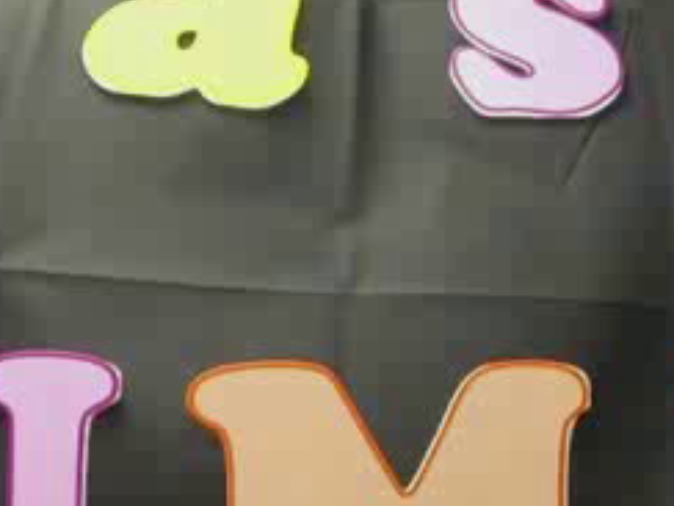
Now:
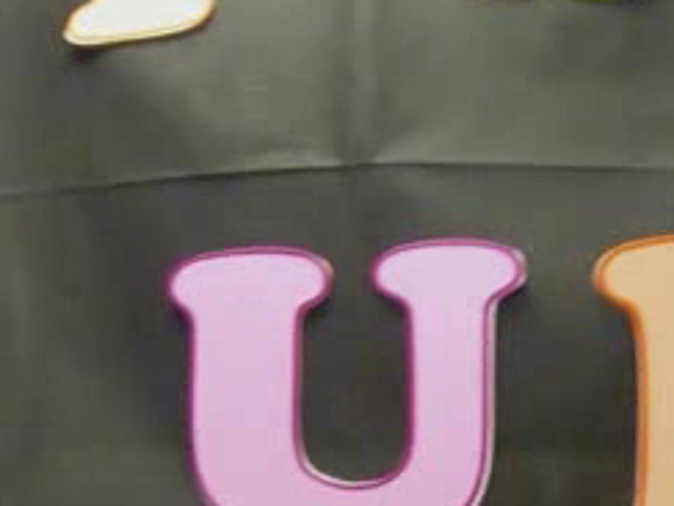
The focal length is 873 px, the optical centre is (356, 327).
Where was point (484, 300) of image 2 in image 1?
[82, 413]
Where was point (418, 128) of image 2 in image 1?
[40, 234]
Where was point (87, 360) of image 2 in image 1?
out of view
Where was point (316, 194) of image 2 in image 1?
out of view
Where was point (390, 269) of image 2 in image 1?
out of view
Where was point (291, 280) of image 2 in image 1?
out of view
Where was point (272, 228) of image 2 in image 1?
out of view
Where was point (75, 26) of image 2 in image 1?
out of view
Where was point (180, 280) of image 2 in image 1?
out of view
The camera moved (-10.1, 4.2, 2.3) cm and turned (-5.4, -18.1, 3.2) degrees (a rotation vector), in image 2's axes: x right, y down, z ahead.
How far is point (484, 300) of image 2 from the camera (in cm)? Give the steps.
Match in image 1: (82, 413)
Lens distortion: too large to triangulate
Estimated depth ≈ 69.6 cm
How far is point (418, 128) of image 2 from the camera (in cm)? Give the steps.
Match in image 1: (40, 234)
Lens distortion: too large to triangulate
Estimated depth ≈ 75.0 cm
